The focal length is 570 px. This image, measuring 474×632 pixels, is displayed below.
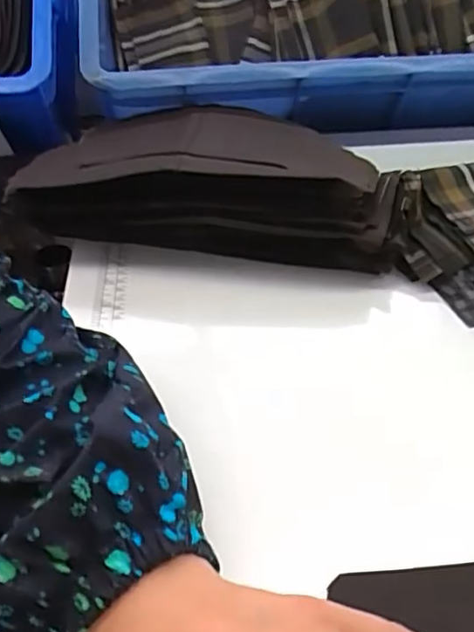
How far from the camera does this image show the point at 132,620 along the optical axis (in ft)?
0.698

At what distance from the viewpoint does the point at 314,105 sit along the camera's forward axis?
597 mm

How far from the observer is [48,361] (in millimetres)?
289

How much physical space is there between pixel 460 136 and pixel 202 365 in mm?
393

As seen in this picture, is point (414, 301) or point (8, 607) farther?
point (414, 301)

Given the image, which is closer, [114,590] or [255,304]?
[114,590]

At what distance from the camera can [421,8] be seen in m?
0.608

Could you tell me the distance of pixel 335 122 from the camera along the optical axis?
24.52 inches

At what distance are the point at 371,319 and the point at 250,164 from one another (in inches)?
5.76

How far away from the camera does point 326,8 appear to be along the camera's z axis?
24.06 inches

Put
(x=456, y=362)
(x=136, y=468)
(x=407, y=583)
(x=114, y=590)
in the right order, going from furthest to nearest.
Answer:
(x=456, y=362) → (x=407, y=583) → (x=136, y=468) → (x=114, y=590)

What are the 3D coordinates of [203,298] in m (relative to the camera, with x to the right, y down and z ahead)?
(-0.025, -0.013, 0.436)

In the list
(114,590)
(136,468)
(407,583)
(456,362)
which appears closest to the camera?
(114,590)

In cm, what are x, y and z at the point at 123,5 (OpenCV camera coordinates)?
(-12.1, -33.2, 62.7)

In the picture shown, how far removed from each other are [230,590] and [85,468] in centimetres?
7.7

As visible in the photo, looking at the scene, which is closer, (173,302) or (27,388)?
(27,388)

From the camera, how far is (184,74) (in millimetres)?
544

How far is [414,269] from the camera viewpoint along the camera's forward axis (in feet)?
1.415

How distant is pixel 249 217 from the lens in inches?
16.78

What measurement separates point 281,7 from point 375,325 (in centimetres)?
40.7

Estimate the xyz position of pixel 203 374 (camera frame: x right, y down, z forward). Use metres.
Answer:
(-0.024, 0.044, 0.424)

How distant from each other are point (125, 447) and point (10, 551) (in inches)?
2.22

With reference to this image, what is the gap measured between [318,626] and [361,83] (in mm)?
511
